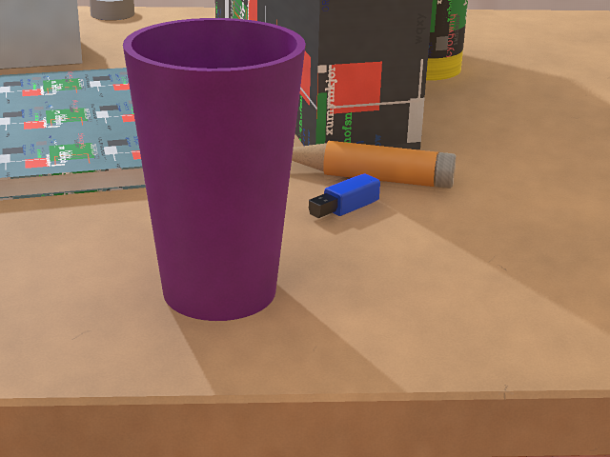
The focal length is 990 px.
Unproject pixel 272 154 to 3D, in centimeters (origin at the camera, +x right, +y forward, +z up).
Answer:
(-1.2, 35.9, 2.7)

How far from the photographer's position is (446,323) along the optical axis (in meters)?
0.391

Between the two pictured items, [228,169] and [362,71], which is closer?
[228,169]

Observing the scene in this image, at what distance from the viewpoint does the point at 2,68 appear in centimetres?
65.4

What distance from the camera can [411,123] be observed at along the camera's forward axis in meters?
0.532

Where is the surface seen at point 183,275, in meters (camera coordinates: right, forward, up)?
(-0.047, 0.381, -0.018)

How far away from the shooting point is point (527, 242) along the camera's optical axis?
0.454 meters

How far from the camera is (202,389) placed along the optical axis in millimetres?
349

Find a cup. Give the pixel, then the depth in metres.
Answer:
(216, 155), 0.349 metres

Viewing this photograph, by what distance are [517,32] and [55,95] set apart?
0.364 meters

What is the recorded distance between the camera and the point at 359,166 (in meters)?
0.501

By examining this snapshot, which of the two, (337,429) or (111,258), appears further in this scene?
(111,258)

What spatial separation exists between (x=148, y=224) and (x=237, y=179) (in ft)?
0.383

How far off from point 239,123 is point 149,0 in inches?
143.60

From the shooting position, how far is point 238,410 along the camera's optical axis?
347 mm

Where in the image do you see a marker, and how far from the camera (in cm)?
(379,163), 49.9 cm

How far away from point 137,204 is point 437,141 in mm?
179

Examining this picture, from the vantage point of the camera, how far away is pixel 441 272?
42.7cm

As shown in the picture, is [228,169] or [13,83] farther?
[13,83]
